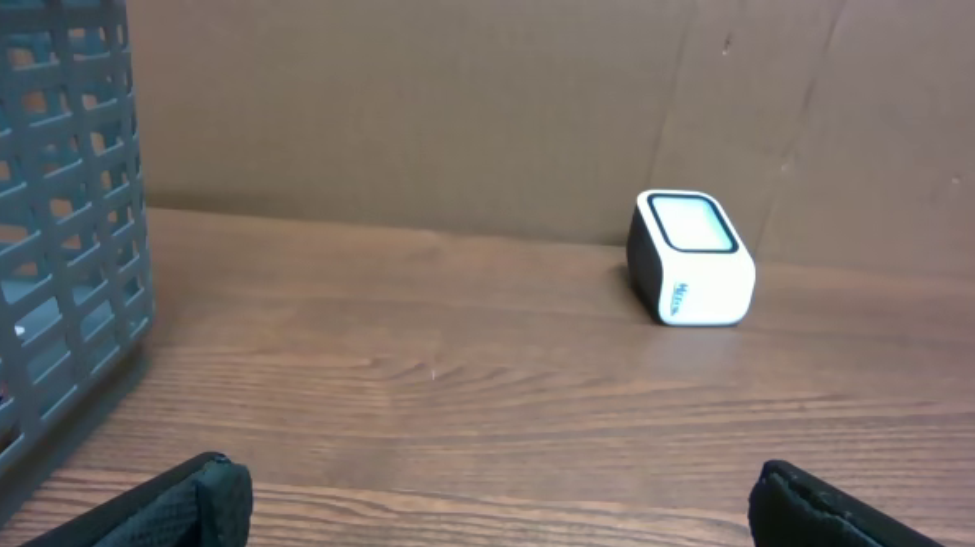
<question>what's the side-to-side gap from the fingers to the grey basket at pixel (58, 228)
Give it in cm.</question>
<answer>20 cm left.</answer>
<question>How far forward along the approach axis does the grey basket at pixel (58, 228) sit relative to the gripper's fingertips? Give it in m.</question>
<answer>0.16 m.</answer>
